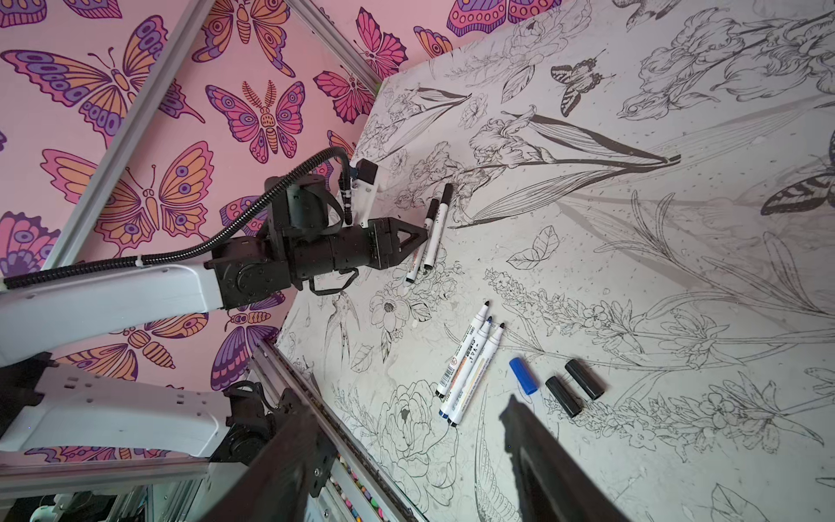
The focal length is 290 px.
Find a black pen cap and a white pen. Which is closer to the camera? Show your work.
Black pen cap: at (578, 370), depth ≈ 27.7 cm
White pen: at (445, 385), depth ≈ 35.8 cm
Comparison: 27.7 < 35.8
Closer: black pen cap
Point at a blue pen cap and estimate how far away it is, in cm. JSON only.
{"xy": [526, 379], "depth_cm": 30.4}
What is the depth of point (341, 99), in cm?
79.4
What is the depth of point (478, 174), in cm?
45.6
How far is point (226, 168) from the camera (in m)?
0.645
